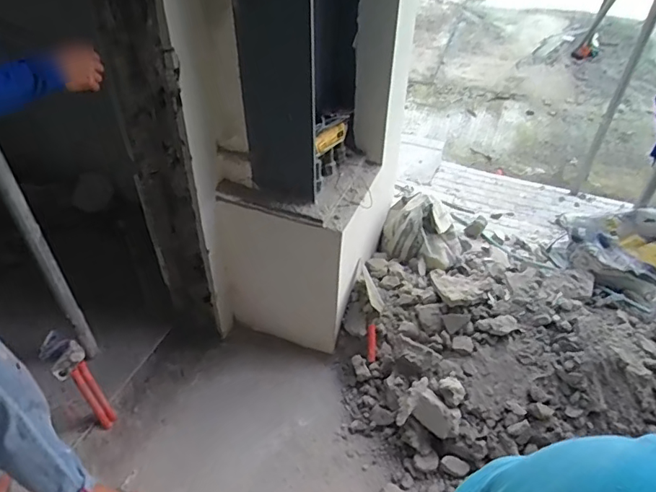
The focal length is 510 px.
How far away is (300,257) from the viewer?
1.548 m

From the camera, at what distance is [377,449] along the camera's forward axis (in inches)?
60.19

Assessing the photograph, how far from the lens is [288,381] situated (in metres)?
1.690

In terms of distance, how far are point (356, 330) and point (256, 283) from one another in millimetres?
370

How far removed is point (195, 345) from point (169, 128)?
82.7 cm

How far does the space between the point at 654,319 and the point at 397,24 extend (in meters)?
1.183

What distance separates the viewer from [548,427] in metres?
1.384

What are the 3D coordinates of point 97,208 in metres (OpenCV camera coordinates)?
(-0.959, -0.154, 2.107)

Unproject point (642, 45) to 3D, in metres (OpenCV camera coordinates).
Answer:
(1.378, -0.880, 2.224)

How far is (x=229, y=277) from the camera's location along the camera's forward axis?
1.688m

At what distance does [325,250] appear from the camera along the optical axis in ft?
4.854

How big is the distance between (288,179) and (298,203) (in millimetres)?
74

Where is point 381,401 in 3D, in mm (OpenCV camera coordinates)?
(168, 488, 1595)

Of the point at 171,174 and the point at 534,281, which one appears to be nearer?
the point at 171,174

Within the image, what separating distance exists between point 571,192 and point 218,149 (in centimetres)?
184.7

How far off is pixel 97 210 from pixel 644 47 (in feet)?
7.997

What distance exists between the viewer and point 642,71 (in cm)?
202.5

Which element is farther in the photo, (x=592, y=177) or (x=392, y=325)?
(x=592, y=177)

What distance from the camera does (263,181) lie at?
143.1cm

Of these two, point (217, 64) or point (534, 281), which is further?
point (534, 281)

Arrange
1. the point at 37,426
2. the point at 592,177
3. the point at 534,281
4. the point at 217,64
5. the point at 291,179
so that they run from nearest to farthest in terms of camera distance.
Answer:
the point at 37,426
the point at 217,64
the point at 291,179
the point at 534,281
the point at 592,177

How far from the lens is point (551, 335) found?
4.813ft

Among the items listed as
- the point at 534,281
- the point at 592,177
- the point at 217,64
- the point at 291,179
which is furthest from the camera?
the point at 592,177
